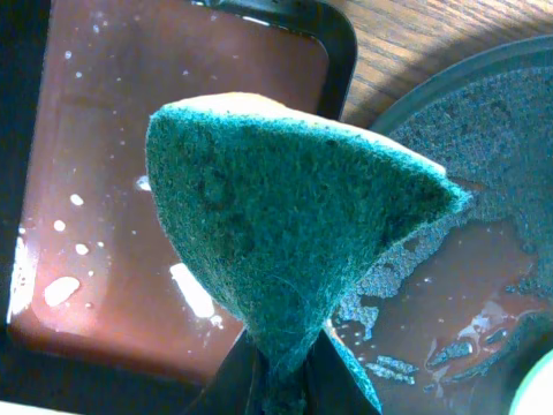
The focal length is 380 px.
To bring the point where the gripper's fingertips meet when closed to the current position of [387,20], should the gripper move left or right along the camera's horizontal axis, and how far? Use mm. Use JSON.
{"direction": "right", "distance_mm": 69}

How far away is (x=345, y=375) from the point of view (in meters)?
0.07

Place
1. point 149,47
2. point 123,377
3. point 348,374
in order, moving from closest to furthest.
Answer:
point 348,374 → point 149,47 → point 123,377

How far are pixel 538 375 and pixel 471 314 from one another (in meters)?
0.08

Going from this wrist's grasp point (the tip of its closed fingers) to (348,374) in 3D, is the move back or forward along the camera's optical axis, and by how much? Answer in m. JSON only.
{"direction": "back", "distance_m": 0.029}

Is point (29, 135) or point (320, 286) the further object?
point (29, 135)

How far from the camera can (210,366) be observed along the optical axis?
27.3 cm

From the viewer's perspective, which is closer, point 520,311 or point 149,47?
point 149,47

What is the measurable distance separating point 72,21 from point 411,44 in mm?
209

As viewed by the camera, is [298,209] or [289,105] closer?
[298,209]

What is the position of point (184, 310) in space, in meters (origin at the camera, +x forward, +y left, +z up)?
(0.264, 0.064, -0.072)

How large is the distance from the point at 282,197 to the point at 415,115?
0.659 feet

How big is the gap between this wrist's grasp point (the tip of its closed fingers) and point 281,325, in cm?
2.5

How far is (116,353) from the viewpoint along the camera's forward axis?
10.53 inches

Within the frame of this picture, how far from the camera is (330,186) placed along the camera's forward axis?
6.7 cm

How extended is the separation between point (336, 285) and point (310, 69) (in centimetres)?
19.2

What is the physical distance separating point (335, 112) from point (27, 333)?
0.26 m

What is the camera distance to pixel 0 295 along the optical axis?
0.25 m

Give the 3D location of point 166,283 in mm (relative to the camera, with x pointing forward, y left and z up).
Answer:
(259, 76, -52)

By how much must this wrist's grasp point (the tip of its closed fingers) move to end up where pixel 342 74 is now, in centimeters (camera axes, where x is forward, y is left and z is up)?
(14.2, -4.1, 11.8)

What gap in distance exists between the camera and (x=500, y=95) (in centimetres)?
24.2

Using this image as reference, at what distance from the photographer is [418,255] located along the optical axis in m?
0.26

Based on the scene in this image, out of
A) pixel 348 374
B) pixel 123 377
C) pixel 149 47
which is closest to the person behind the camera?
pixel 348 374

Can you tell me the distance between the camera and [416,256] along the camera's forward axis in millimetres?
262

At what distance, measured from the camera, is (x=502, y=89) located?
24.1cm

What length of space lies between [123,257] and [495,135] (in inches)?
10.38

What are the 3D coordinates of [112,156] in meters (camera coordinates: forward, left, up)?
(0.240, 0.105, 0.033)
